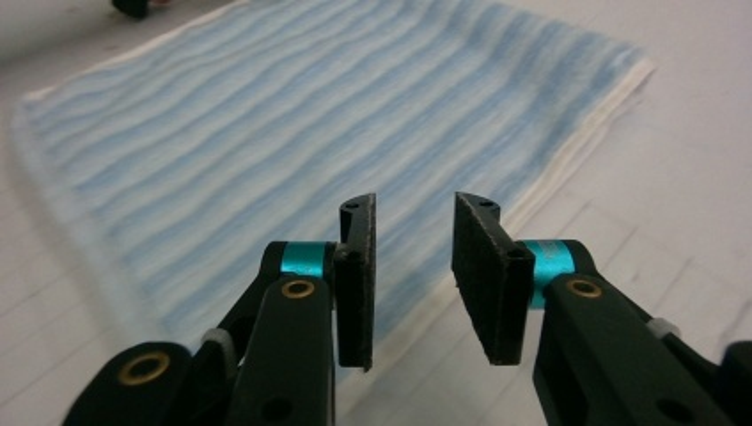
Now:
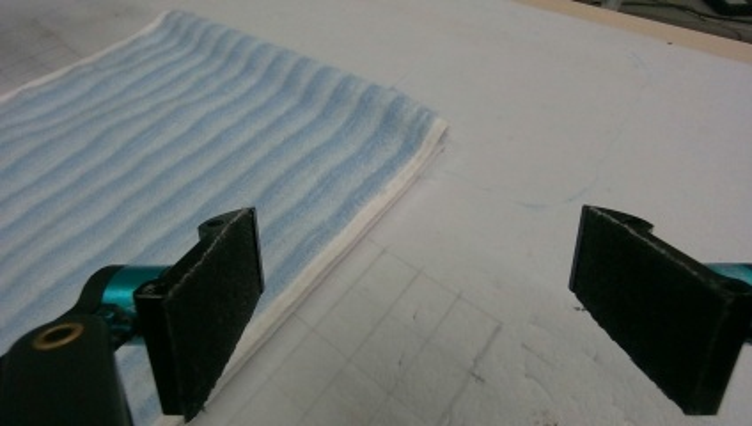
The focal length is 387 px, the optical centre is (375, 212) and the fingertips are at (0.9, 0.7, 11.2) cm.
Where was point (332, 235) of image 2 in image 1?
[527, 183]
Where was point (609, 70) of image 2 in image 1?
out of view
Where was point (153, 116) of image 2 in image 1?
[315, 53]
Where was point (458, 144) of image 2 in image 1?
[659, 96]
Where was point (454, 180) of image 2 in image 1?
[661, 135]
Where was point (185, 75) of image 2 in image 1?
[341, 15]
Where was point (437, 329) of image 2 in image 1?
[667, 295]
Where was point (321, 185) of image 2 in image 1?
[508, 134]
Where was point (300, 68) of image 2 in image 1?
[466, 5]
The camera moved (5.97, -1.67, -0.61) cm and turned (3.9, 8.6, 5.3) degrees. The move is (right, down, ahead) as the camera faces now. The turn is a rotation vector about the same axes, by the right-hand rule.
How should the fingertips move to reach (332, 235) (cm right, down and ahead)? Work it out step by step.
In image 1: (527, 183)
Lens distortion: small
With the camera's turn undone = (527, 183) rotated by (-3.9, -8.6, -5.3) degrees = (461, 199)
Parallax in x = 461 - 332 = 129 px
Pixels from centre = 461 - 375 = 86 px
Depth = (focal length × move right - pixels from centre × move ahead) / parallax = (387 × 5.97 - 86 × (-0.61)) / 129 = (2310.39 - (-52.46)) / 129 = 2362.85 / 129 = 18.3 cm
Right of the camera = (x - centre x) × depth / focal length = (332 - 375) × 18.3 / 387 = -2.0 cm
Down from the camera = (y - centre y) × depth / focal length = (235 - 212) × 18.3 / 387 = 1.1 cm
Offset = (right, down, depth) - fingertips = (-2.0, 1.1, 18.3) - (0.9, 0.7, 11.2) = (-2.9, 0.4, 7.1) cm
Between the fingers? no
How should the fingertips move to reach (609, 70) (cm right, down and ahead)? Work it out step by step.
In image 1: out of view, so can't triangulate
Estimated depth ≈ 25.8 cm
Right of the camera ≈ 15.8 cm
Down from the camera ≈ -9.6 cm
Offset = (right, down, depth) - fingertips = (15.8, -9.6, 25.8) - (0.9, 0.7, 11.2) = (14.9, -10.3, 14.6) cm
Between the fingers? no
